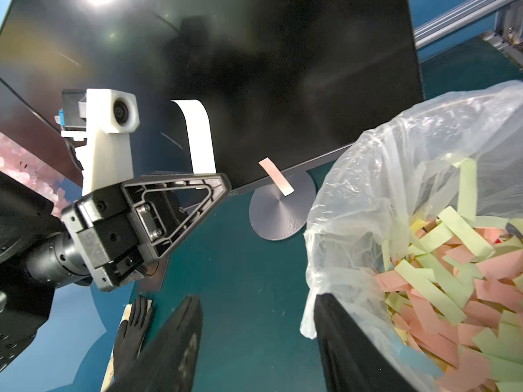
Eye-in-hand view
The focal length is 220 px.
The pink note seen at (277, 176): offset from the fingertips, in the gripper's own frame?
3.7 cm to the right, then 6.2 cm down, then 27.1 cm forward
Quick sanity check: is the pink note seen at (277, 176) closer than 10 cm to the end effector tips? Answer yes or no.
no
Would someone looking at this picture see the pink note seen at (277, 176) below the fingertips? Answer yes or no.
no
